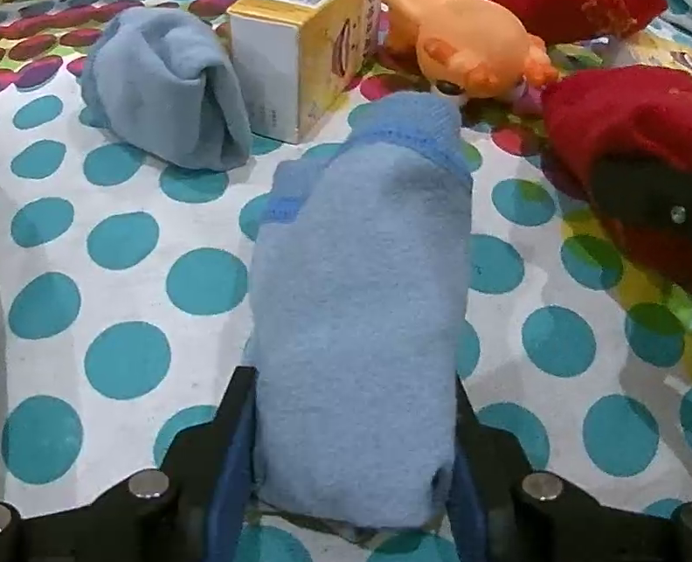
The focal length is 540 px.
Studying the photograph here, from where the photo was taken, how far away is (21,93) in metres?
0.211

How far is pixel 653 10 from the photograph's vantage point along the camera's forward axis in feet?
0.690

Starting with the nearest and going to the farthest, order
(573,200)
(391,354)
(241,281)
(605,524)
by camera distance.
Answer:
1. (605,524)
2. (391,354)
3. (241,281)
4. (573,200)

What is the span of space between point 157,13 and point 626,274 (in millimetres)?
179

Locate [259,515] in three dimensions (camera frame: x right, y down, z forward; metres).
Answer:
(-0.020, 0.054, 0.115)

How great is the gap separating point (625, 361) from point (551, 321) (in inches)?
1.05

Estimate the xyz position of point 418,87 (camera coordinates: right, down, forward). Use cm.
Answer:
(3.3, -8.6, 22.9)

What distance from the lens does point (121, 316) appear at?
0.144m

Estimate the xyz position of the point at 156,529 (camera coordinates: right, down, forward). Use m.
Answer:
(-0.028, 0.038, 0.071)

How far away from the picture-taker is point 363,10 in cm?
20.3

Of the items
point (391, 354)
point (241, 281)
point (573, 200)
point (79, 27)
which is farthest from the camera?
point (79, 27)

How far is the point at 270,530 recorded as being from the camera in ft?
0.369

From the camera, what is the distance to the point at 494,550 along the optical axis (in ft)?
0.231

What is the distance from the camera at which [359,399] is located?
0.093 metres

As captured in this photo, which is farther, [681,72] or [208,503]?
[681,72]

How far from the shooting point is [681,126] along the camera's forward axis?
0.424ft

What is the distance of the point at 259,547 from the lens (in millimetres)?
110

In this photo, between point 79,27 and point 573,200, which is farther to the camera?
point 79,27

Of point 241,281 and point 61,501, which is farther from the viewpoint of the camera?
point 241,281

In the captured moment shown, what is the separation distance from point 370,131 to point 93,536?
9.2cm

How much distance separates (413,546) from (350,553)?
14mm

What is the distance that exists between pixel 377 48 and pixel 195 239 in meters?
0.140
